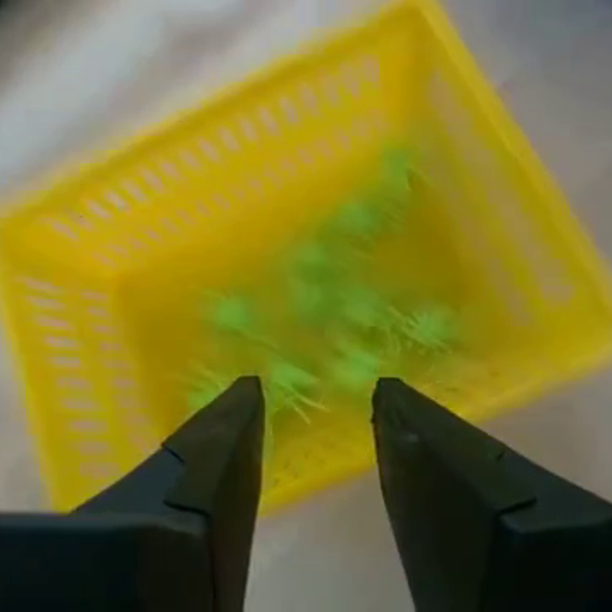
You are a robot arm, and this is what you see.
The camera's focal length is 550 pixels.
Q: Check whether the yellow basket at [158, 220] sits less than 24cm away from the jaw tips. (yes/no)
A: yes
